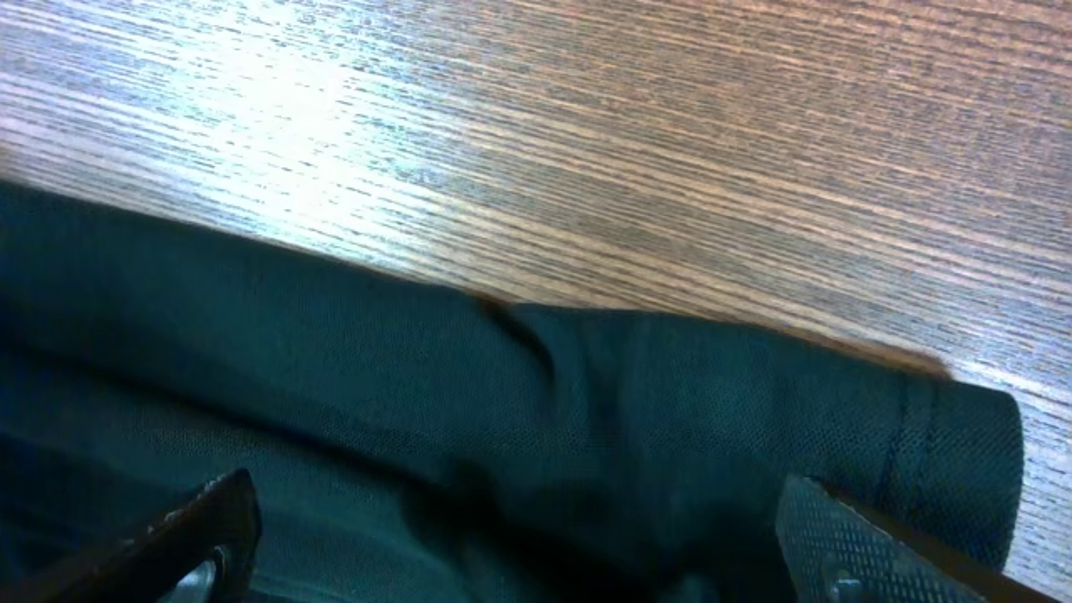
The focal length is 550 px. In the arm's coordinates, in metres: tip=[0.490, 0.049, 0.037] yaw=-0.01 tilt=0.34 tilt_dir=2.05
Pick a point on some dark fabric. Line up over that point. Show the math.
Dark fabric: pixel (505, 453)
Where the gripper would land: (559, 416)
Error right in the picture ≈ -0.015 m
Error up in the picture ≈ -0.011 m
Picture right, in the arm's axes = (cos(yaw), sin(yaw)) = (cos(-0.01), sin(-0.01)) = (1.000, -0.010)
Picture up, in the arm's axes = (-sin(yaw), cos(yaw)) = (0.010, 1.000)
Move = error right × picture right + error up × picture up = -0.015 × (1.000, -0.010) + (-0.011) × (0.010, 1.000) = (-0.015, -0.011) m
Goal = tip + move = (0.490, 0.049) + (-0.015, -0.011) = (0.475, 0.038) m
Length of the move = √((-0.015)² + (-0.011)²) = 0.019 m
Lined up before moving (within 0.02 m)? 0.019 < 0.02, so yes
